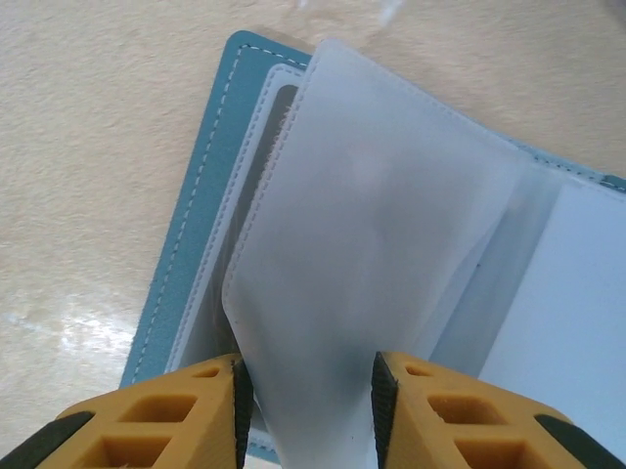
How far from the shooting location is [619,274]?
10.5cm

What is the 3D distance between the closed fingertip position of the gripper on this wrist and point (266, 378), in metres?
0.015

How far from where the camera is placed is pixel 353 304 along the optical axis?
0.101 m

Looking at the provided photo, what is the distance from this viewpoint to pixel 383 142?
0.313ft

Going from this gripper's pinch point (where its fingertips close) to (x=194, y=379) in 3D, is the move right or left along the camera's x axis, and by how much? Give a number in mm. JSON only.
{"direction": "left", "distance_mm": 24}

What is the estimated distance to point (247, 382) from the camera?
9.3 cm

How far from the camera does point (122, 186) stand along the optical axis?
101mm

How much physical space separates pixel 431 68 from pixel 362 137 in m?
0.027

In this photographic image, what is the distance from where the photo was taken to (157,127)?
10.0 cm

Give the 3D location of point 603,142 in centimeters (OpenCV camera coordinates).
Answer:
(7.9, -2.4, 10.3)

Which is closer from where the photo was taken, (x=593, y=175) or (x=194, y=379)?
(x=194, y=379)

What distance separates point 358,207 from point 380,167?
1.1 centimetres

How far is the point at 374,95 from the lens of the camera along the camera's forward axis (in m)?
0.096

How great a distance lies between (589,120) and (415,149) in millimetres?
50

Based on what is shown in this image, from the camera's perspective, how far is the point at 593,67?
0.331ft

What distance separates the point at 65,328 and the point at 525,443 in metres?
0.110

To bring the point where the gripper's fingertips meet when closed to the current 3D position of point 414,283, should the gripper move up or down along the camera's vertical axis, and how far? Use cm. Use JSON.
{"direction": "up", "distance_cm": 2.0}

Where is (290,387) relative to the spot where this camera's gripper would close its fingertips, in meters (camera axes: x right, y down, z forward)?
(-0.006, 0.007, 0.008)

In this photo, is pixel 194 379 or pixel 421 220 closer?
pixel 194 379

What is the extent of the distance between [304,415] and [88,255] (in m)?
0.072

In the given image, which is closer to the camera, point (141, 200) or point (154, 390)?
point (154, 390)

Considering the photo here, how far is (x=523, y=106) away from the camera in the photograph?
102 mm

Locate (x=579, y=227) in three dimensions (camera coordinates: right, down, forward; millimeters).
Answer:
(73, -1, 103)

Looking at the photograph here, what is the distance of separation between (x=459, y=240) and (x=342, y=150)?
0.039 meters

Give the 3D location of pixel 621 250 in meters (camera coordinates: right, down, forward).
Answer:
(0.085, 0.005, 0.104)
